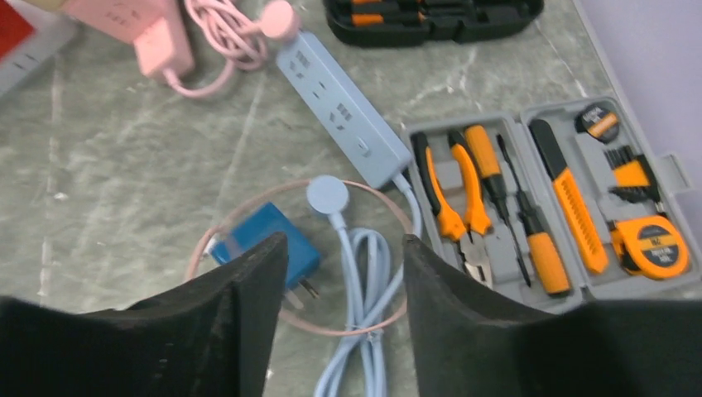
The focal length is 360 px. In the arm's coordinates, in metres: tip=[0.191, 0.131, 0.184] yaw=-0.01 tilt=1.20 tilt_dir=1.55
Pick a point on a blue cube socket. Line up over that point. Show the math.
Blue cube socket: pixel (266, 222)
Going straight down, the gripper lands at: (342, 281)
Gap right in the image ≈ -0.059 m
Gap up in the image ≈ 0.038 m
Image right, in the arm's axes = (cos(yaw), sin(yaw)) = (cos(-0.01), sin(-0.01)) = (1.000, -0.010)
Image up, in the arm's axes = (-sin(yaw), cos(yaw)) = (0.010, 1.000)
Move = gap right * image right + gap up * image up = -0.059 * (1.000, -0.010) + 0.038 * (0.010, 1.000) = (-0.059, 0.039) m
Target = tip + move = (0.191, 0.131) + (-0.059, 0.039) = (0.132, 0.170) m
Length of the move = sqrt((-0.059)^2 + 0.039^2) = 0.071 m
Lined up to begin with (within 0.02 m)? 0.071 >= 0.02, so no
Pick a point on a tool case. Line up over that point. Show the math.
Tool case: pixel (369, 22)
Going straight down, the gripper lands at: (342, 281)
Gap right in the image ≈ 0.023 m
Gap up in the image ≈ 0.272 m
Image right, in the arm's axes = (cos(yaw), sin(yaw)) = (cos(-0.01), sin(-0.01)) = (1.000, -0.010)
Image up, in the arm's axes = (-sin(yaw), cos(yaw)) = (0.010, 1.000)
Move = gap right * image right + gap up * image up = 0.023 * (1.000, -0.010) + 0.272 * (0.010, 1.000) = (0.026, 0.272) m
Target = tip + move = (0.191, 0.131) + (0.026, 0.272) = (0.217, 0.403) m
Length of the move = sqrt(0.026^2 + 0.272^2) = 0.273 m
Lined up to begin with (within 0.02 m)? 0.273 >= 0.02, so no
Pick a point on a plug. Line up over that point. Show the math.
Plug: pixel (161, 45)
Going straight down, the gripper lands at: (342, 281)
Gap right in the image ≈ -0.177 m
Gap up in the image ≈ 0.213 m
Image right, in the arm's axes = (cos(yaw), sin(yaw)) = (cos(-0.01), sin(-0.01)) = (1.000, -0.010)
Image up, in the arm's axes = (-sin(yaw), cos(yaw)) = (0.010, 1.000)
Move = gap right * image right + gap up * image up = -0.177 * (1.000, -0.010) + 0.213 * (0.010, 1.000) = (-0.175, 0.215) m
Target = tip + move = (0.191, 0.131) + (-0.175, 0.215) = (0.016, 0.346) m
Length of the move = sqrt((-0.175)^2 + 0.215^2) = 0.277 m
Lined up to begin with (within 0.02 m)? 0.277 >= 0.02, so no
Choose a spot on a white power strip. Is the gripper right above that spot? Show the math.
White power strip: pixel (55, 28)
Going straight down, the gripper lands at: (342, 281)
Gap right in the image ≈ -0.288 m
Gap up in the image ≈ 0.238 m
Image right, in the arm's axes = (cos(yaw), sin(yaw)) = (cos(-0.01), sin(-0.01)) = (1.000, -0.010)
Image up, in the arm's axes = (-sin(yaw), cos(yaw)) = (0.010, 1.000)
Move = gap right * image right + gap up * image up = -0.288 * (1.000, -0.010) + 0.238 * (0.010, 1.000) = (-0.286, 0.241) m
Target = tip + move = (0.191, 0.131) + (-0.286, 0.241) = (-0.095, 0.372) m
Length of the move = sqrt((-0.286)^2 + 0.241^2) = 0.374 m
Lined up (within 0.02 m)? 0.374 >= 0.02, so no
